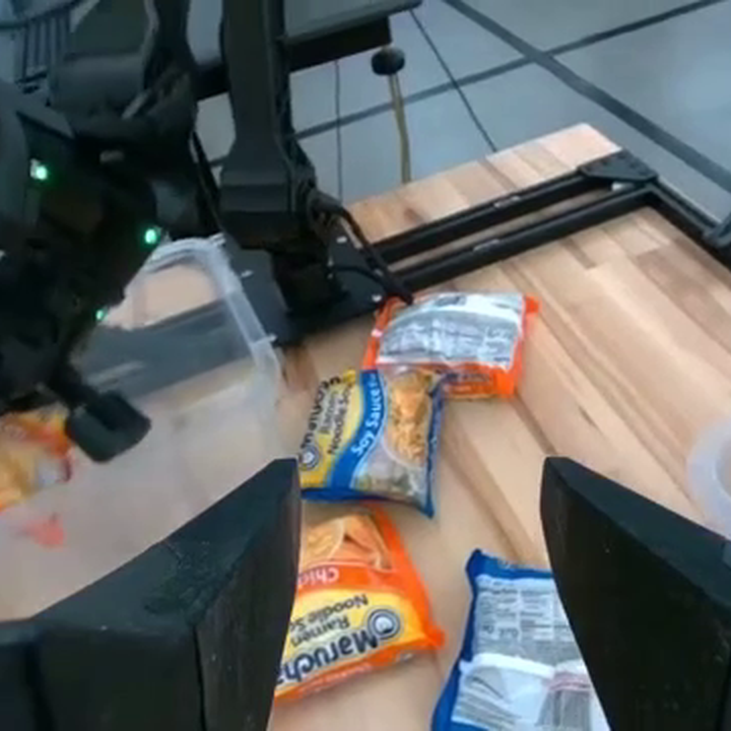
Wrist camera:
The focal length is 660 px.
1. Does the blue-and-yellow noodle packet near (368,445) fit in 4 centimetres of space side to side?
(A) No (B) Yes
A
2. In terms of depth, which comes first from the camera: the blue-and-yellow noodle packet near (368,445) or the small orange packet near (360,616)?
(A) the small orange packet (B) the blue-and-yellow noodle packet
A
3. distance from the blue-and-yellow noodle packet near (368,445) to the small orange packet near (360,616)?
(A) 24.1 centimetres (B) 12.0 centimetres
B
